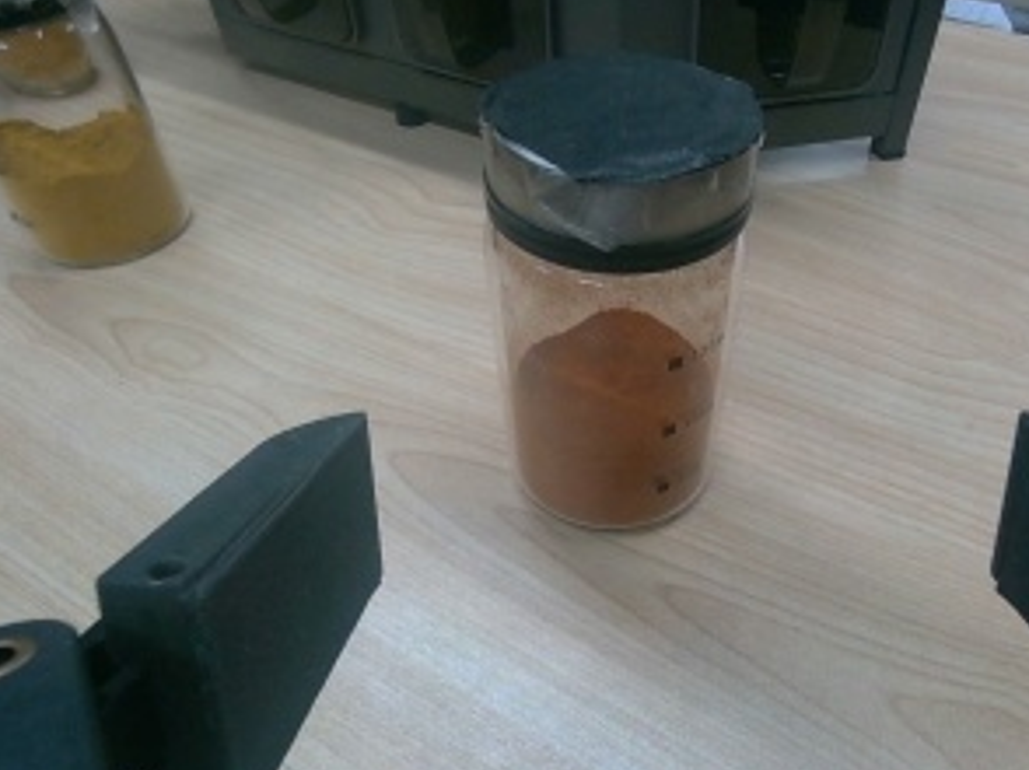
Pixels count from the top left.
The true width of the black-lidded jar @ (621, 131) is 5.0 centimetres.
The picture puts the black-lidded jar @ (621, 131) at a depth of 14.5 centimetres.
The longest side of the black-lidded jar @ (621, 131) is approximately 11.5 centimetres.
